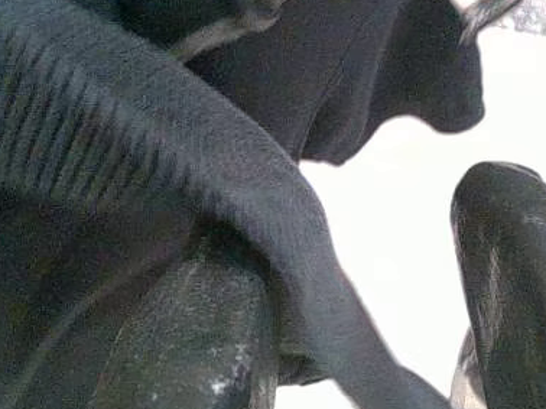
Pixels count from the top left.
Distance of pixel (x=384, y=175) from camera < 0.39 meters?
Nope.
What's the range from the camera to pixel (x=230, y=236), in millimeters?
73 millimeters.
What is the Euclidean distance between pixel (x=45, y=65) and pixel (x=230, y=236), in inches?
1.1 inches.
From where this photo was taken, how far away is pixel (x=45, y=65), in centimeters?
6.5 centimeters.
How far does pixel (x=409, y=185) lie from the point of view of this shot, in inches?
33.3 inches.
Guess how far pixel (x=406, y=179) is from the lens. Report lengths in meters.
0.849 meters.
